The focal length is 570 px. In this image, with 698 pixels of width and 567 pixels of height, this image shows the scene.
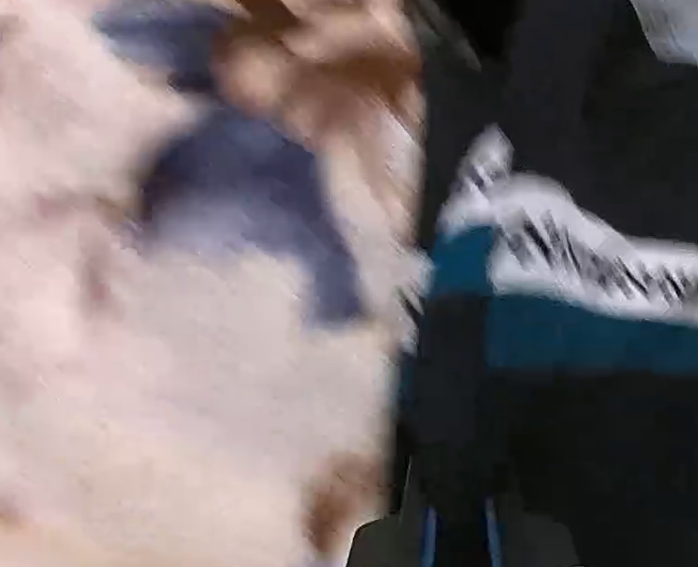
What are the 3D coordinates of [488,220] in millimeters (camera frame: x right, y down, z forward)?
(33, -15, 134)

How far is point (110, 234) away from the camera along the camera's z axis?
0.123 metres

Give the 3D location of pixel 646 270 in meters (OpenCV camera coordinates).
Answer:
(0.084, -0.005, 0.147)

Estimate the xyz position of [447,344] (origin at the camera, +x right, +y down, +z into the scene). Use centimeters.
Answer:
(2.2, 1.4, 12.7)

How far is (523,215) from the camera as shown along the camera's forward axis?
0.135 meters

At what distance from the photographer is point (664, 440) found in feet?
0.451

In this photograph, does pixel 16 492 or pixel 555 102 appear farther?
pixel 555 102

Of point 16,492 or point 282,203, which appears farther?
point 282,203

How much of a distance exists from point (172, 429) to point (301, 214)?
59 mm

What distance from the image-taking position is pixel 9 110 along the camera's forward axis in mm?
119

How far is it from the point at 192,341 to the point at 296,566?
56mm

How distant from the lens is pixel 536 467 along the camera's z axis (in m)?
0.127

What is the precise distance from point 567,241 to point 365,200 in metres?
0.053

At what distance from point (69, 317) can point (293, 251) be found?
0.182 ft

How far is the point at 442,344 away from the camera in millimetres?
127

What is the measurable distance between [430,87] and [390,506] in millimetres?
117

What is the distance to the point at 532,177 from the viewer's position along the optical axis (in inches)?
5.51

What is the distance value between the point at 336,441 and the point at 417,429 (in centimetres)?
2.1

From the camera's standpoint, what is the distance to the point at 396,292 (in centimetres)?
14.4

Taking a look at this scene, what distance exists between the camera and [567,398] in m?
0.130
